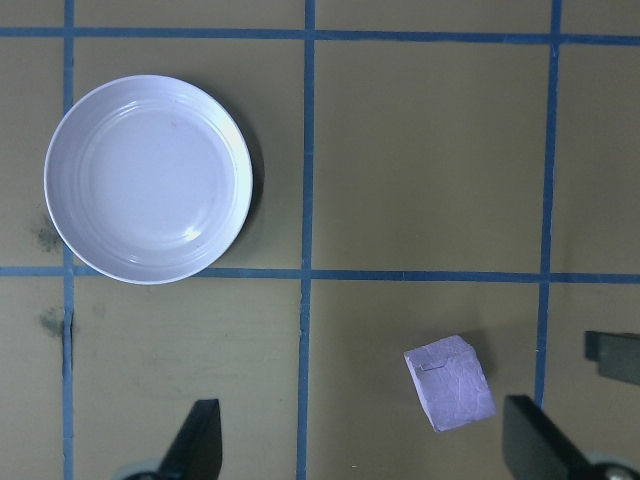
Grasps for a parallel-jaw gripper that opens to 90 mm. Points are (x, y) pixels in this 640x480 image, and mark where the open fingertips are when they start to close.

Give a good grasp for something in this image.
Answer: [[406, 392], [487, 366]]

